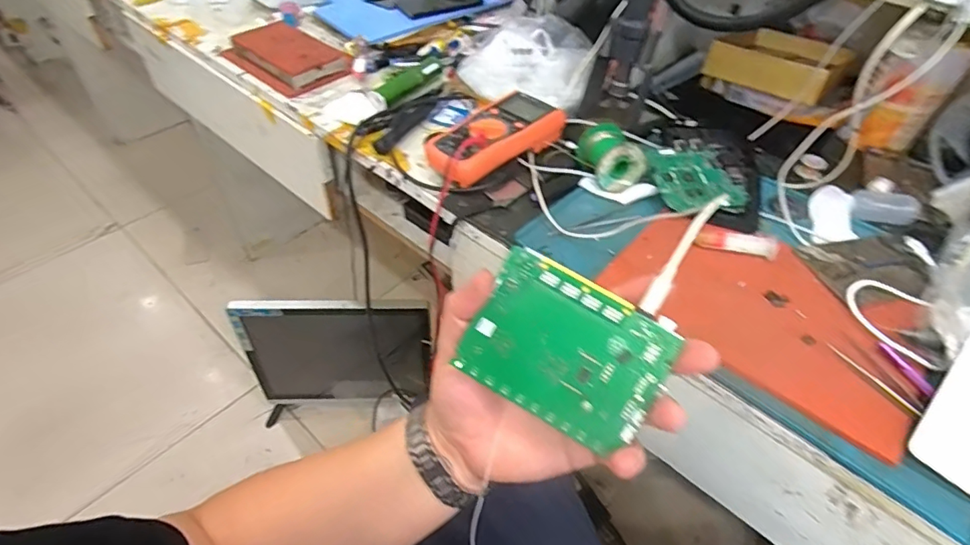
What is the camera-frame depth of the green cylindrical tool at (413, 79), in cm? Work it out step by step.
Edges: (381, 99), (446, 58)
Physical span across the view ≈ 11.8 cm
Apparent span = sqrt((446 - 381)^2 + (99 - 58)^2) = 77 px
Focal length ≈ 520 px
Distance = focal length * physical span / apparent span = 520 * 11.8 / 77 = 79.7 cm
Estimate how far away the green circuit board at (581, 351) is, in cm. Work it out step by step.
Edges: (483, 305), (654, 402)
Physical span across the view ≈ 11.3 cm
Apparent span = sqrt((654 - 483)^2 + (402 - 305)^2) = 197 px
Distance = focal length * physical span / apparent span = 520 * 11.3 / 197 = 29.8 cm
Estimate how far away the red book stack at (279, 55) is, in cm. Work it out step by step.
Edges: (235, 34), (331, 82)
Physical span across the view ≈ 17.2 cm
Apparent span = sqrt((331 - 235)^2 + (82 - 34)^2) = 107 px
Distance = focal length * physical span / apparent span = 520 * 17.2 / 107 = 83.6 cm
